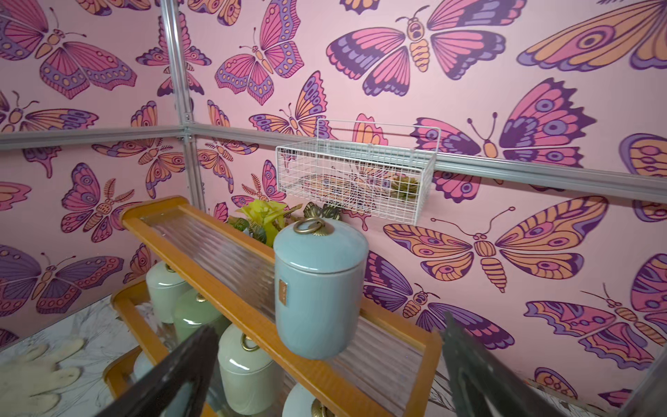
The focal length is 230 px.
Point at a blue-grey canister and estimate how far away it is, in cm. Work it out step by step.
Position in the image: (320, 249)
Edges: (274, 282), (361, 295)
Size in the image = sqrt((361 - 274)^2 + (295 - 282)^2) = 88 px
True size: about 7.0 cm
Distance = focal length * true size / size in the image = 230 * 7.0 / 88 = 18.3 cm
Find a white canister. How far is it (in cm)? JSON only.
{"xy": [253, 375], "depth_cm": 25.1}
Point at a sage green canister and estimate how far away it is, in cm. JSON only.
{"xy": [195, 313], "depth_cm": 30.7}
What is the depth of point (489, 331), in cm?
52.6
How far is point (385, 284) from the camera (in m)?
0.621
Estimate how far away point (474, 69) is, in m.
0.420
